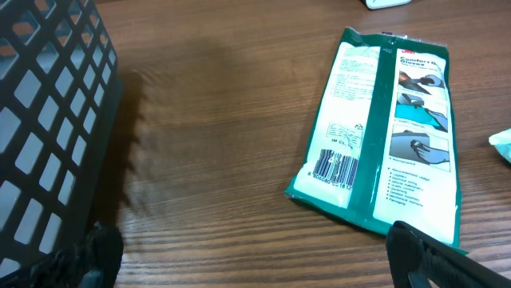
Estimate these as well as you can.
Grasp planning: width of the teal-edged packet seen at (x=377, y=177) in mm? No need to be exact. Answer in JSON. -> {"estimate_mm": 132}
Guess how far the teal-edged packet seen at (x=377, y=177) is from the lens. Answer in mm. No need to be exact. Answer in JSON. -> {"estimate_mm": 228}
